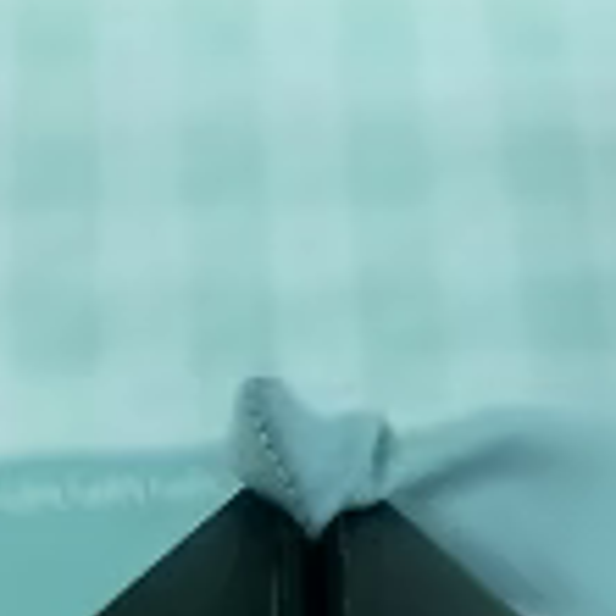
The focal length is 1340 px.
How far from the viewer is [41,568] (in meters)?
0.558

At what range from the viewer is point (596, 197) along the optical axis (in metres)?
0.642

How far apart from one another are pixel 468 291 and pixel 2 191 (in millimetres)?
218

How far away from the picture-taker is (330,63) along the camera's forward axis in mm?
647

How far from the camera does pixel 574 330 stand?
0.620 meters

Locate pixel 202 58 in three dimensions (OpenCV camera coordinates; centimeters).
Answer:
(-5.0, -12.0, 64.0)

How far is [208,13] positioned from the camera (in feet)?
2.125

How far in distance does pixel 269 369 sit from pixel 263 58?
155 millimetres

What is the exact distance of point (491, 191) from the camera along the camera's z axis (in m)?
0.636

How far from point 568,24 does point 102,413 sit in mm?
304

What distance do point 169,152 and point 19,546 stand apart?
0.629ft

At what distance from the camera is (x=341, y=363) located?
1.973 ft

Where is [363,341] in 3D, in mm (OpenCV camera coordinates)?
(25, 15, 606)

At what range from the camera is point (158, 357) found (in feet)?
1.941

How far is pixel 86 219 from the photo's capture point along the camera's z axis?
0.608 metres

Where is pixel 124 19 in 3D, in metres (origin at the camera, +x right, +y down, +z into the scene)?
(-0.088, -0.139, 0.642)

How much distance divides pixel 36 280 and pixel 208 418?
0.099 m

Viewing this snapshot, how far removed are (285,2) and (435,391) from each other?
206 mm
